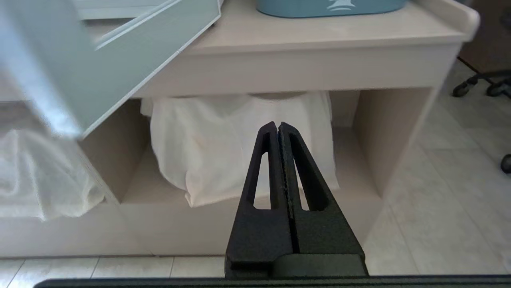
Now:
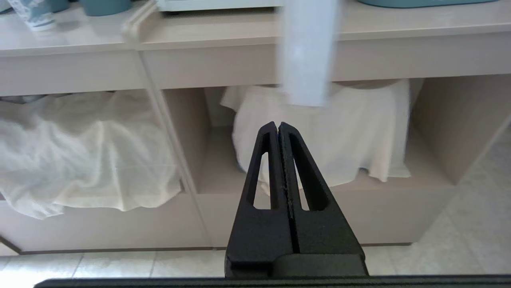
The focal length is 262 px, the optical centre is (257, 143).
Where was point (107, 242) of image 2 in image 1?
[44, 249]
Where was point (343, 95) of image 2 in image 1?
[253, 105]
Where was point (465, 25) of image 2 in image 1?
[338, 38]
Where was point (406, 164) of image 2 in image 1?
[336, 175]
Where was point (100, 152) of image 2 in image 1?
[17, 161]
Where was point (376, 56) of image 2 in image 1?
[254, 70]
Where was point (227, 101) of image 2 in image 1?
[145, 112]
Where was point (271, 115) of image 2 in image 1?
[184, 125]
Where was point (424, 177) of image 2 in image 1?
[352, 189]
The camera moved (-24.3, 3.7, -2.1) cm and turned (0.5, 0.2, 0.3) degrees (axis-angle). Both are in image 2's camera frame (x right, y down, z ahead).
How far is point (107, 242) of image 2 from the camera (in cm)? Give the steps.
Same point in image 1: (44, 249)
Lens distortion: small
Corrected for the turn = (44, 249) rotated by (-0.5, -0.2, -0.3) degrees = (42, 253)
Shift in x = 42 - 107 = -65 px
Pixels from centre = 42 - 257 = -215 px
Depth = (focal length * move right - pixels from centre * move ahead) / shift = (262 * (-24.3) - (-215) * (-2.1)) / (-65) = (-6366.6 - 451.5) / (-65) = -6818.1 / (-65) = 104.9 cm
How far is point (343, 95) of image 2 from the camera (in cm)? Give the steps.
Same point in image 1: (253, 105)
Lens distortion: small
Corrected for the turn = (253, 105) rotated by (-0.5, -0.2, -0.3) degrees = (252, 107)
Shift in x = 252 - 343 = -91 px
Pixels from centre = 252 - 257 = -5 px
Depth = (focal length * move right - pixels from centre * move ahead) / shift = (262 * (-24.3) - (-5) * (-2.1)) / (-91) = (-6366.6 - 10.5) / (-91) = -6377.1 / (-91) = 70.1 cm
